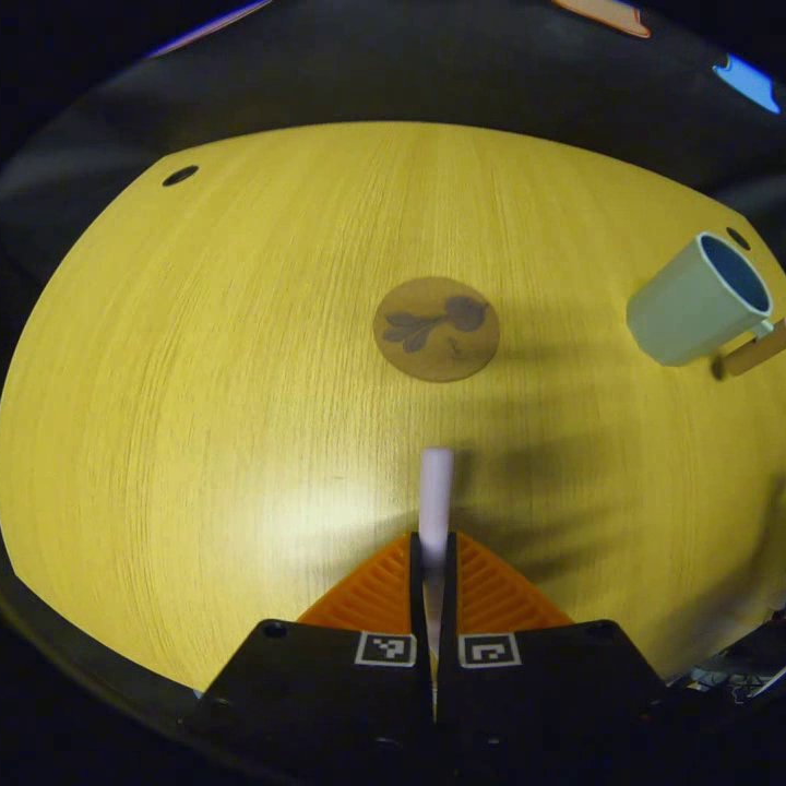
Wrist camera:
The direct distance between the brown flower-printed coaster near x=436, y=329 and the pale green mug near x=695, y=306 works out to 16.4cm.
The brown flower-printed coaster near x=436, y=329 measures 7.6cm across.
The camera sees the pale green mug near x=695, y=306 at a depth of 16.4cm.
